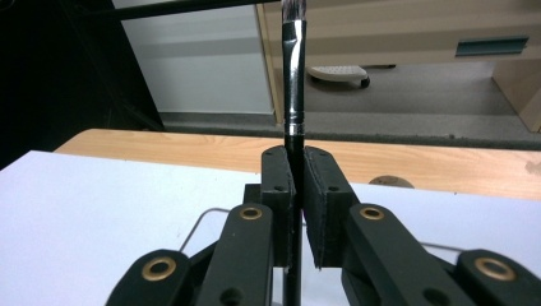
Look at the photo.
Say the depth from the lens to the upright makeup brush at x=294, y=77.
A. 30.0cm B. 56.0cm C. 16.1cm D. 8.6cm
D
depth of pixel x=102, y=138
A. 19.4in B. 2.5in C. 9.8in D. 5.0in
A
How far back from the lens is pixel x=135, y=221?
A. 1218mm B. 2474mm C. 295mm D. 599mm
C
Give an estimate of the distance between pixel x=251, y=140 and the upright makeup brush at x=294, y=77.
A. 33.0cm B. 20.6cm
A
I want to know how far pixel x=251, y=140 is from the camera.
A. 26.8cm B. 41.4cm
B
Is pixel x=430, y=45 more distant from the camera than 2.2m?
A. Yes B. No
B
